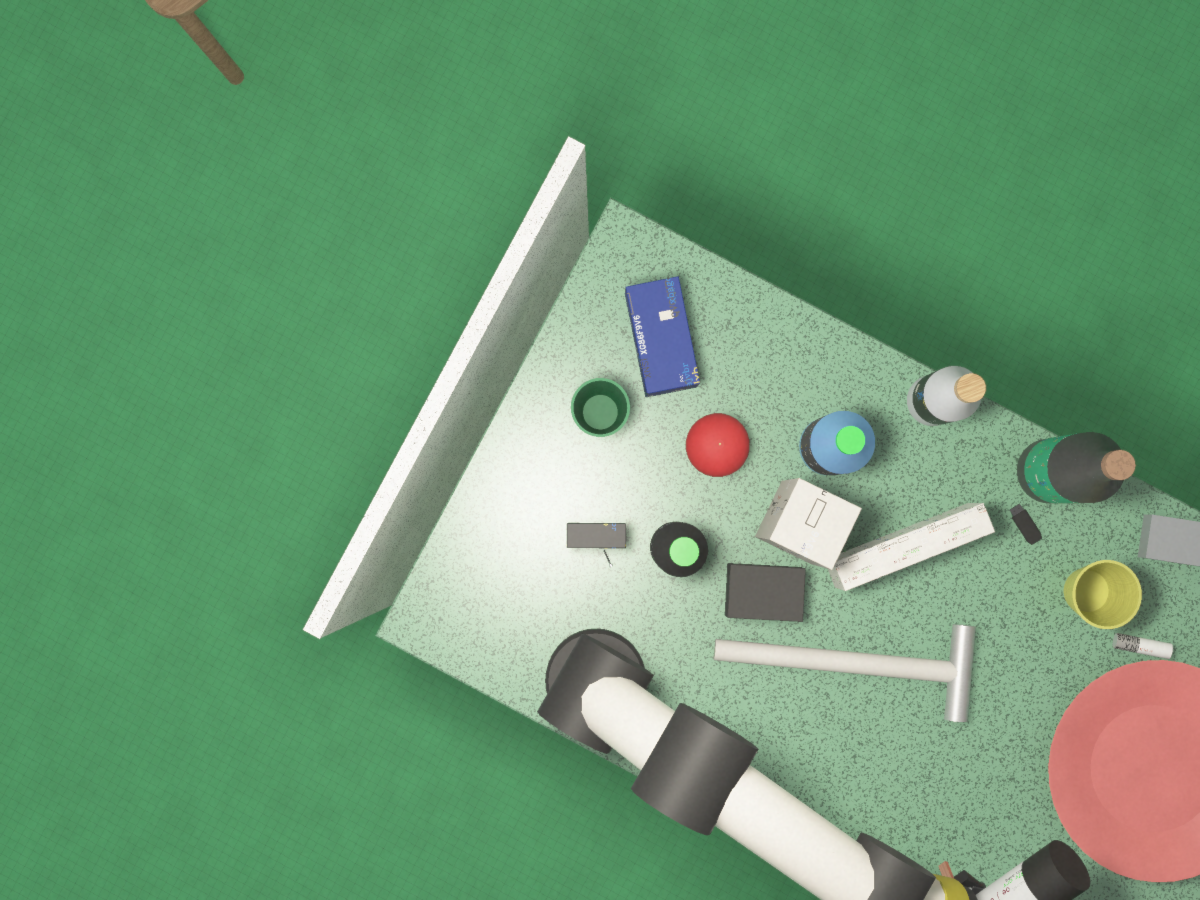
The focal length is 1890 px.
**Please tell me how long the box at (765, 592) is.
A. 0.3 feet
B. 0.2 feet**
A

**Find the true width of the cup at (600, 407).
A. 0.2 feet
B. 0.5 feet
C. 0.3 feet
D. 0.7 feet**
A

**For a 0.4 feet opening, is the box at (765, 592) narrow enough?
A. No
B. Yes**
B

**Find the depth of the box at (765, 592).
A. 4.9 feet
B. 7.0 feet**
B

